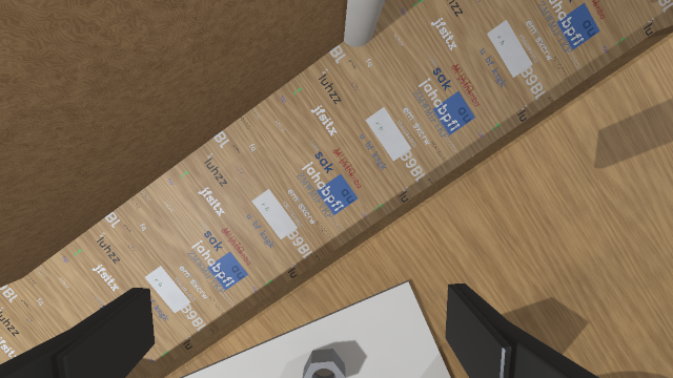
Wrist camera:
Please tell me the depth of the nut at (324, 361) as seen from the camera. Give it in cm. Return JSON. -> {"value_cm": 20.8}
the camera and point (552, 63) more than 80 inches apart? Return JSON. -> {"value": false}
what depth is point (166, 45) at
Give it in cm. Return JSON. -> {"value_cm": 36.0}
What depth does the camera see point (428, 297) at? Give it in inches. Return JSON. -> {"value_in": 8.6}
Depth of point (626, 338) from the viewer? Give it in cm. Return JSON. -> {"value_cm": 22.5}
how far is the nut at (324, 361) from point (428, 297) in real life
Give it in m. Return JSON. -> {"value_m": 0.083}
